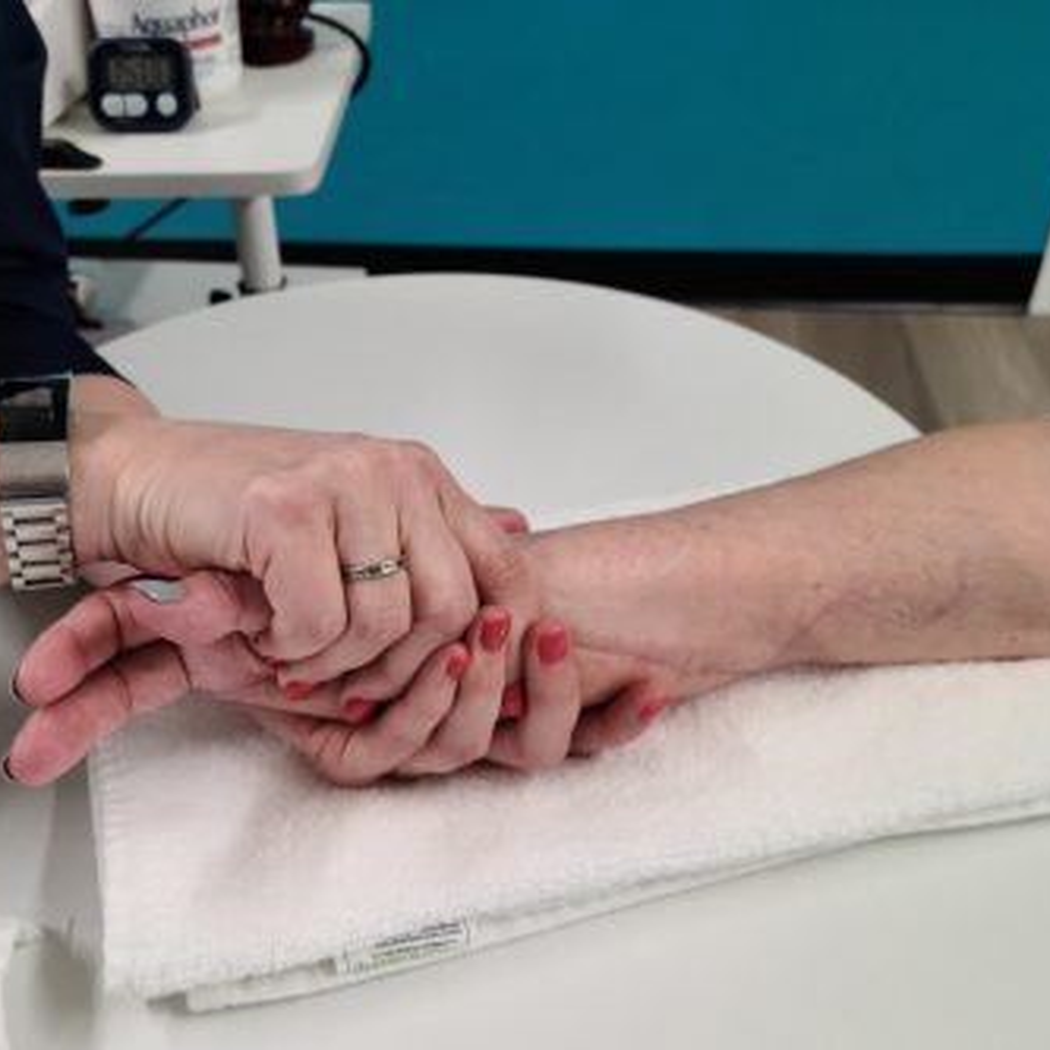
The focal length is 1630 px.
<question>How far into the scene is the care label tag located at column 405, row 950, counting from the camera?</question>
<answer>45.1 centimeters</answer>
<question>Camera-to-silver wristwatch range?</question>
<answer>47.4 centimeters</answer>
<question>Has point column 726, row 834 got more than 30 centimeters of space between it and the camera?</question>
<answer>yes</answer>
